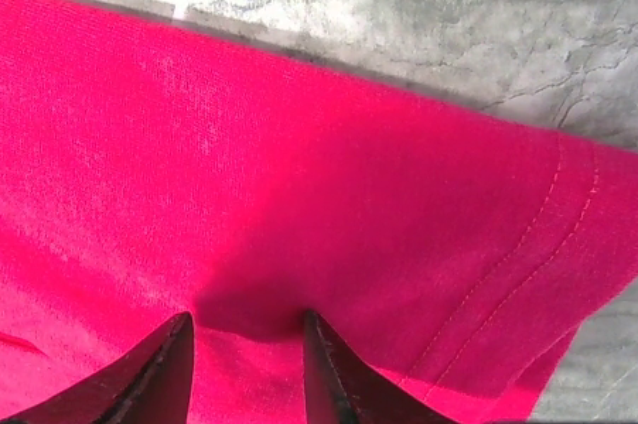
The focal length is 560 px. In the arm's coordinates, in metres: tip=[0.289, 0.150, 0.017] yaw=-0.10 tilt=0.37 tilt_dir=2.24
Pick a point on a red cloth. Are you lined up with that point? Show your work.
Red cloth: at (43, 174)
Where the gripper would land: (246, 326)
Gap right in the picture ≈ -0.042 m
Gap up in the picture ≈ 0.045 m
Picture right, in the arm's axes = (cos(yaw), sin(yaw)) = (cos(-0.10), sin(-0.10)) = (0.995, -0.100)
Picture up, in the arm's axes = (-sin(yaw), cos(yaw)) = (0.100, 0.995)
Move = gap right * picture right + gap up * picture up = -0.042 * (0.995, -0.100) + 0.045 * (0.100, 0.995) = (-0.037, 0.049) m
Target = tip + move = (0.289, 0.150) + (-0.037, 0.049) = (0.252, 0.199) m
Distance to move = sqrt((-0.037)^2 + 0.049^2) = 0.061 m
Lined up (within 0.02 m)? 0.061 >= 0.02, so no
